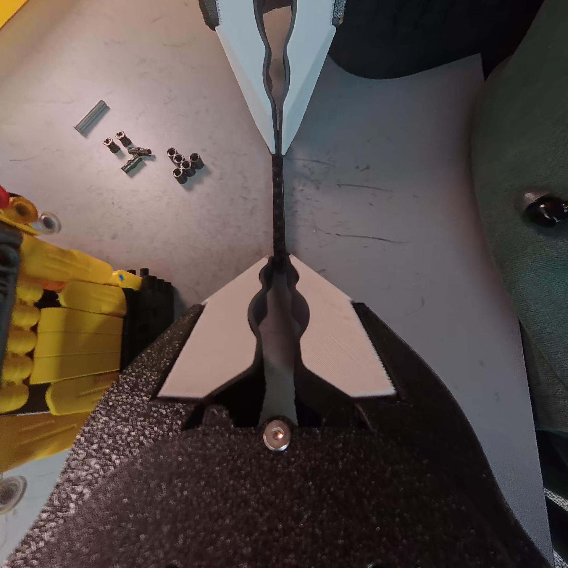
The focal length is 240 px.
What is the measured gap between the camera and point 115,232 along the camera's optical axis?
0.544 ft

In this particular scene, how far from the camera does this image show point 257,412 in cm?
13.4

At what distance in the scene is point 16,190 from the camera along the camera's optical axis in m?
0.18

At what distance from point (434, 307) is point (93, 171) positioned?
0.26m

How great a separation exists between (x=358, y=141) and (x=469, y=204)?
0.284 ft

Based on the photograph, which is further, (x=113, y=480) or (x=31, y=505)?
(x=31, y=505)

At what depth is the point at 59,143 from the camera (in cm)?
18.5

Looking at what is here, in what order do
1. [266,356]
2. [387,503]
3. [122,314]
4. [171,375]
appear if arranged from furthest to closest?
[266,356] → [122,314] → [171,375] → [387,503]

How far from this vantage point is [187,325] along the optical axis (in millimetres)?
86

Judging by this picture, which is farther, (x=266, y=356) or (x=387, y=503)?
(x=266, y=356)

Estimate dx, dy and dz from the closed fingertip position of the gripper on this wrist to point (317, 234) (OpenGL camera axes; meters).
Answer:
(0.022, 0.018, -0.005)

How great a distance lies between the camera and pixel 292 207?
0.16 meters

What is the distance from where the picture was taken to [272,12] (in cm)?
20.5

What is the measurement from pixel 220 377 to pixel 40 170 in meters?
0.23

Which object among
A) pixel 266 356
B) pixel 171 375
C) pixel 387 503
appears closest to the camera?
pixel 387 503

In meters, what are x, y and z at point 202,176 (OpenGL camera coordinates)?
(-0.059, 0.078, -0.173)

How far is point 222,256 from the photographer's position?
0.519ft

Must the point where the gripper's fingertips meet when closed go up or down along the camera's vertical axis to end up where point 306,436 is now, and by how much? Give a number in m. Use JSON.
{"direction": "down", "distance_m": 0.048}

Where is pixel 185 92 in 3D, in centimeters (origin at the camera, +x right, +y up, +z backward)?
(-7.8, 15.3, -19.1)

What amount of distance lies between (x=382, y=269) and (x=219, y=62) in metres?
0.21

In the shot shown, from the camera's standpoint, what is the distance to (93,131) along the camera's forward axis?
186 mm

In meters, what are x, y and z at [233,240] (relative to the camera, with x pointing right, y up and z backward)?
(-0.034, 0.029, -0.160)

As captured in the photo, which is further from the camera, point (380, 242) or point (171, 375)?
point (380, 242)

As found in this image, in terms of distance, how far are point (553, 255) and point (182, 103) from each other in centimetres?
25.4

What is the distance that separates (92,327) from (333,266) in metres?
0.13

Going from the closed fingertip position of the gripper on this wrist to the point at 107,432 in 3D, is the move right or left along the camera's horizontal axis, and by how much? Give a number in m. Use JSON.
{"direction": "left", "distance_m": 0.041}

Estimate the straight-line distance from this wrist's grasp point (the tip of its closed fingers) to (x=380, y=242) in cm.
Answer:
6.4
